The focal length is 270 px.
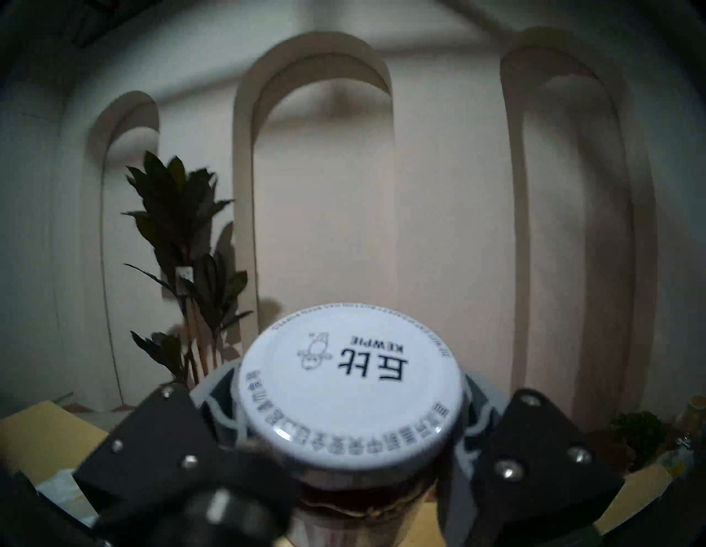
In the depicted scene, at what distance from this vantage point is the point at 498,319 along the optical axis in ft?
3.656

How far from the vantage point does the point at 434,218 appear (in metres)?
1.139

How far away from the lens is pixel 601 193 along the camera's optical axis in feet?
3.820

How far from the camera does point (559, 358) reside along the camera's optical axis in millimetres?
1243

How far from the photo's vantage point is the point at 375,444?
0.058 meters

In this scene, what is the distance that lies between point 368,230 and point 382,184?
245mm

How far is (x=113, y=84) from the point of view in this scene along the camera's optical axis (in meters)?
1.419

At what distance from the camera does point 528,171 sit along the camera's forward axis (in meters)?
1.233

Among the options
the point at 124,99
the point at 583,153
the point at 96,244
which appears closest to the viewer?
the point at 583,153

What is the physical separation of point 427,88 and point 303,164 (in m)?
0.715

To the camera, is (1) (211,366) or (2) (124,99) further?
(2) (124,99)

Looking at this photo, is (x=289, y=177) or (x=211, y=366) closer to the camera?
(x=211, y=366)

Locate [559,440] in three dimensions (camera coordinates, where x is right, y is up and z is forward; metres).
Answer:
(0.054, -0.043, 0.057)

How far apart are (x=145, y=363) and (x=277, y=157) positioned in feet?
5.470

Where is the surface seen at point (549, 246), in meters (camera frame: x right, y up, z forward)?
(0.999, 0.129, 1.232)

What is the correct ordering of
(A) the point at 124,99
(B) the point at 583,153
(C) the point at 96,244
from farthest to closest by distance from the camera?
(C) the point at 96,244 > (A) the point at 124,99 > (B) the point at 583,153

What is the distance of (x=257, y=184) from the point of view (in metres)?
1.474

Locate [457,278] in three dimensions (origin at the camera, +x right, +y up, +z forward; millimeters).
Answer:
(465, -25, 1136)

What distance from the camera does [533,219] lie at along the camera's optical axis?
48.85 inches

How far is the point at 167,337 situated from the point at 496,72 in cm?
182.5

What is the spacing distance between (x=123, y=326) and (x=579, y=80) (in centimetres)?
331.6

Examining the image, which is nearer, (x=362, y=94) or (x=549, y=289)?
(x=549, y=289)

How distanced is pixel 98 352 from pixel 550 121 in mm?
3260
